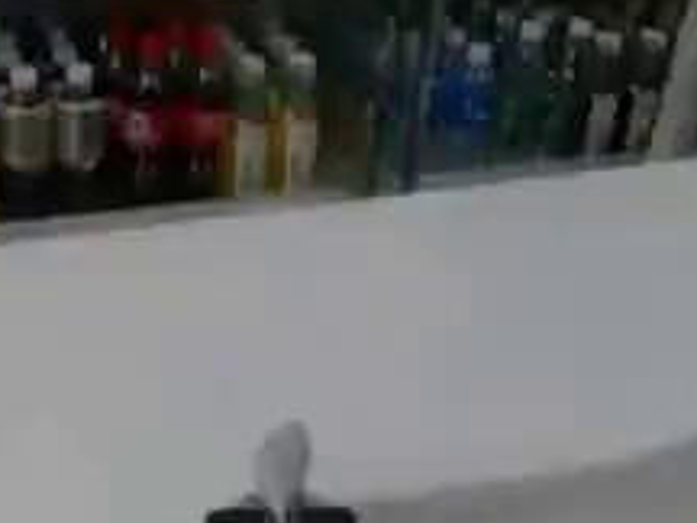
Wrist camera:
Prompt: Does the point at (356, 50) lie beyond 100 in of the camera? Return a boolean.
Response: False

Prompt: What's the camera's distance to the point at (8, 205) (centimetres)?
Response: 124.7 cm

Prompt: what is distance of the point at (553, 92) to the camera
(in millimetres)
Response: 1545 mm

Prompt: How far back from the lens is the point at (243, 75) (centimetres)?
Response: 131.7 cm

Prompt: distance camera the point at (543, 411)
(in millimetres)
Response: 410 mm

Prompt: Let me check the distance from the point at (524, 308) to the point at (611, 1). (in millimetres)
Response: 1342 mm

